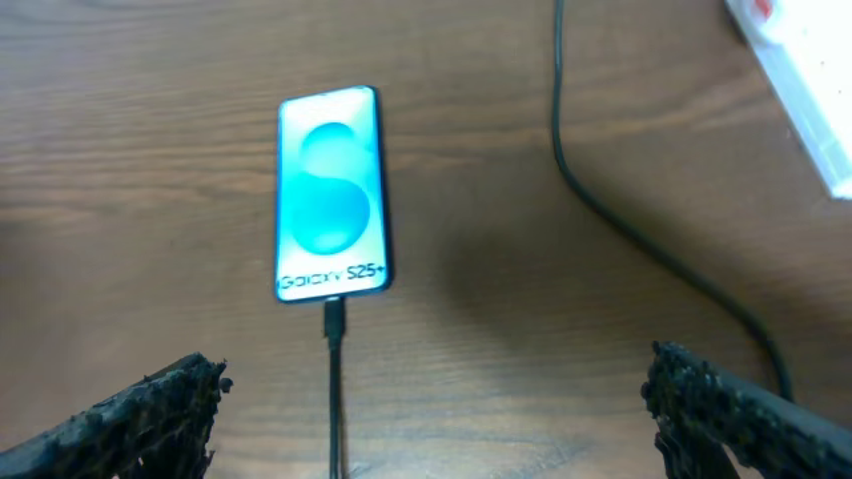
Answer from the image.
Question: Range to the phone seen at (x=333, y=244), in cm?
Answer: About 27.8 cm from the camera.

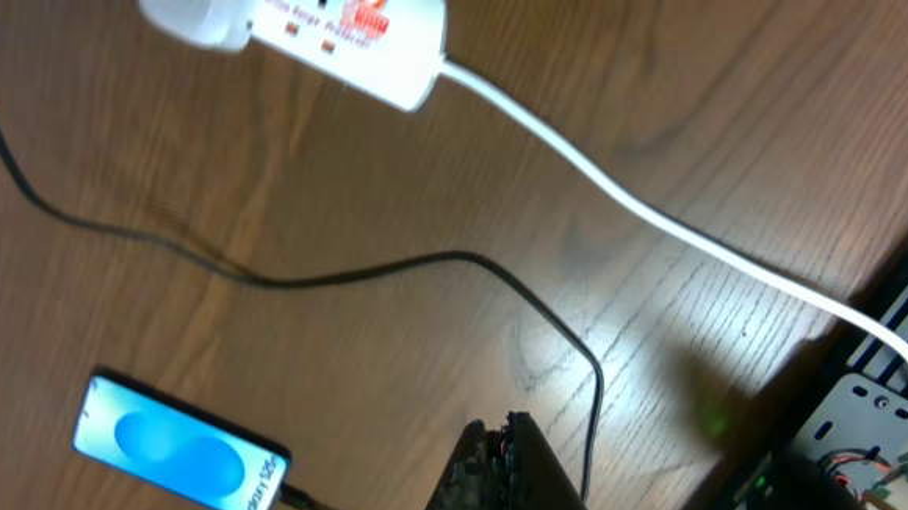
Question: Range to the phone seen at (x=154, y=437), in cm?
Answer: About 38.0 cm from the camera.

